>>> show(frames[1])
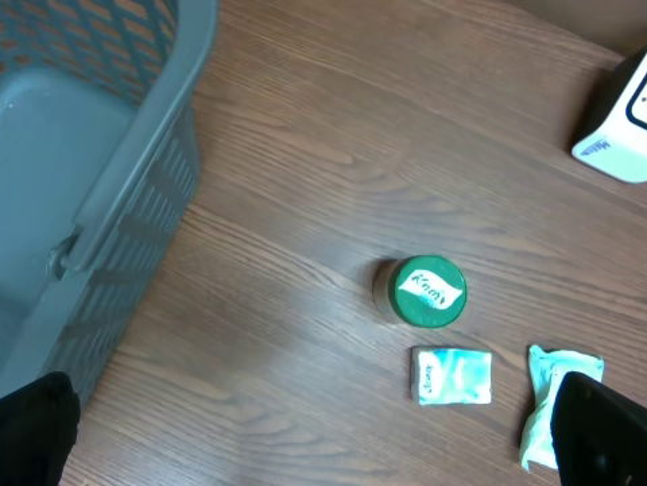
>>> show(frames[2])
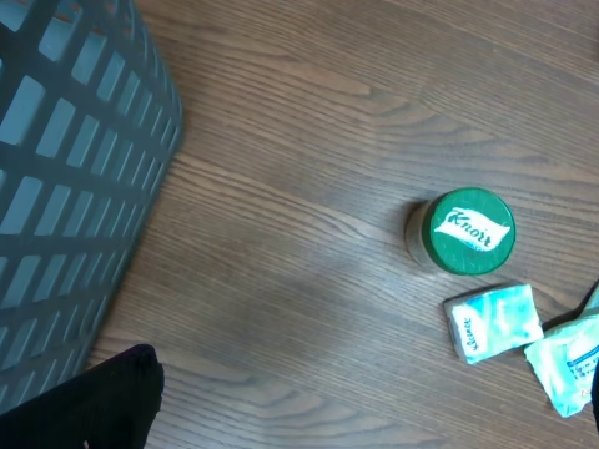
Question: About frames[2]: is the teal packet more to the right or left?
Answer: right

